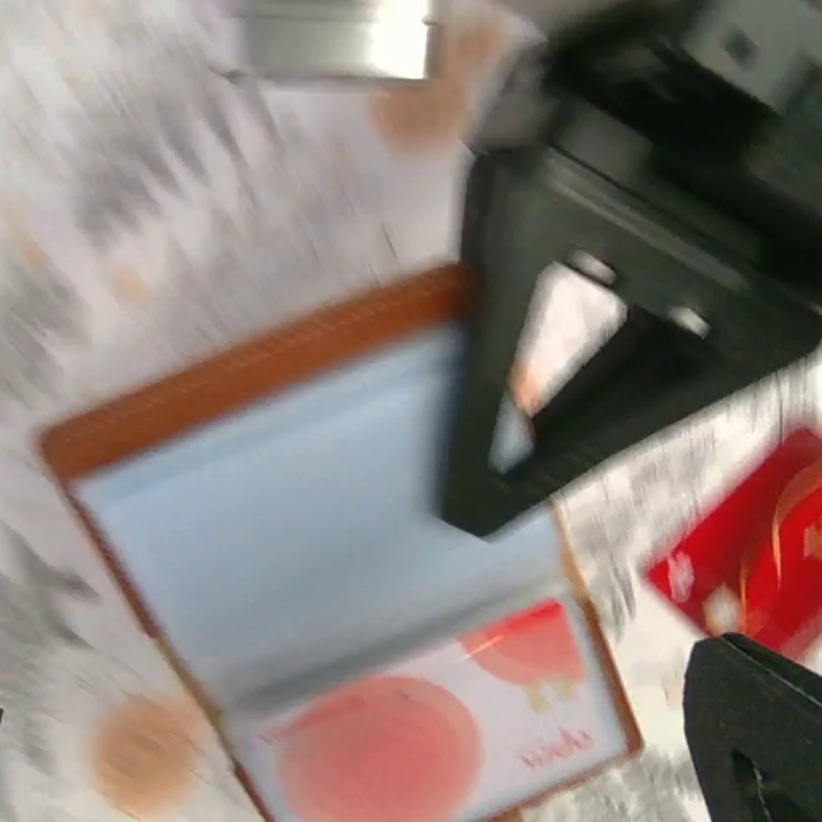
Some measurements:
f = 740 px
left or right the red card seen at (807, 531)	right
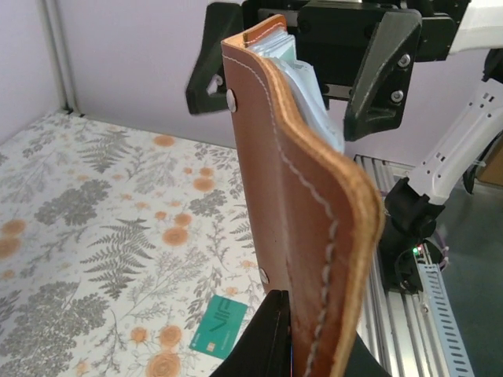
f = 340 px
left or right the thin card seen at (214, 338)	left
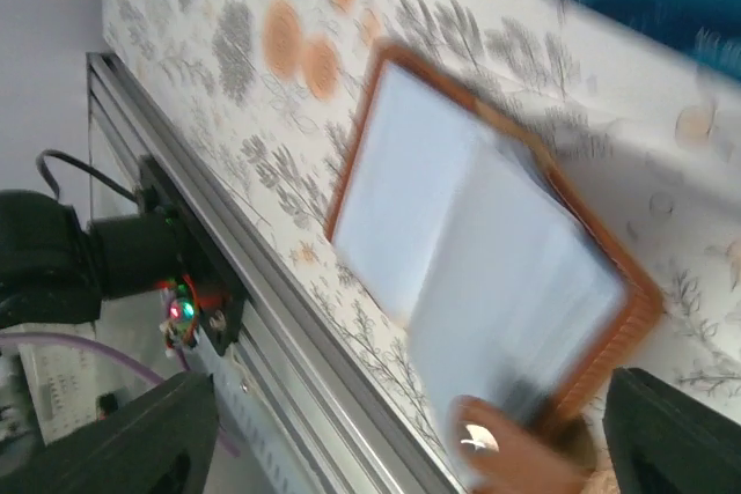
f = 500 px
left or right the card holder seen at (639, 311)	right
